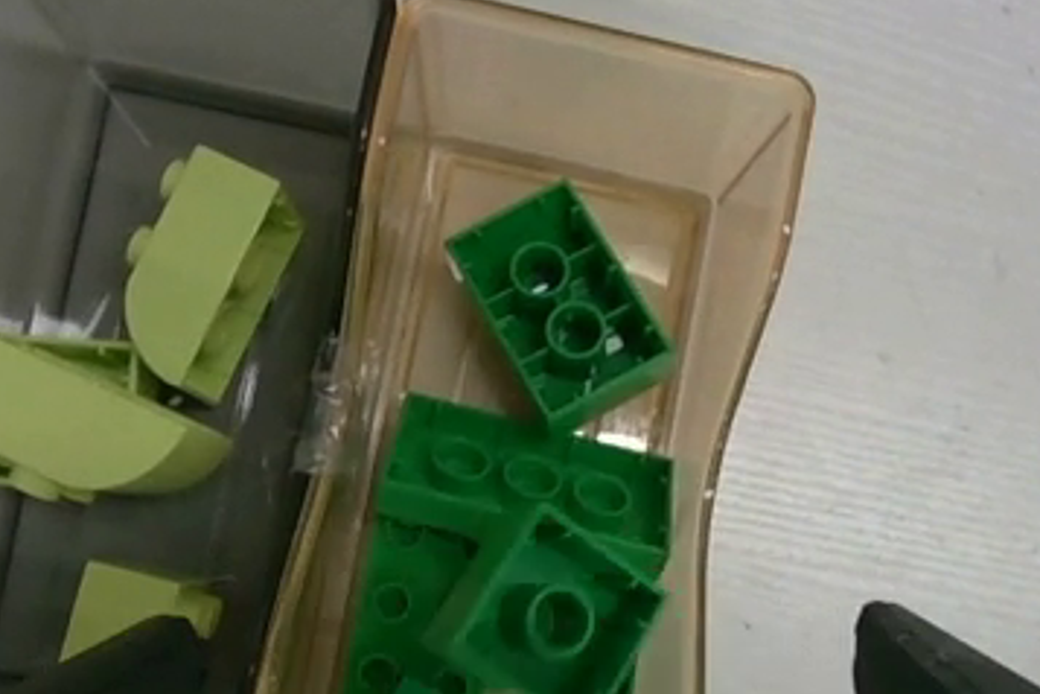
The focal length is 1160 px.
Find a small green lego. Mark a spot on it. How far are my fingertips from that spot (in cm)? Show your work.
Where the fingertips would meet: pixel (524, 636), depth: about 14.9 cm
Small green lego: pixel (214, 258), depth: about 23.4 cm
Forward = object depth - fingertip depth = 23.4 - 14.9 = 8.5 cm
Right of the fingertips: about -6.6 cm
Down from the fingertips: about -6.6 cm
Straight-line distance = sqrt(forward^2 + right^2 + down^2) = sqrt(8.5^2 + (-6.6)^2 + (-6.6)^2) = 12.6 cm
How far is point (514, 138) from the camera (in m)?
0.27
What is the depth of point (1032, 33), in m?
0.29
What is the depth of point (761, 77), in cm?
21.5
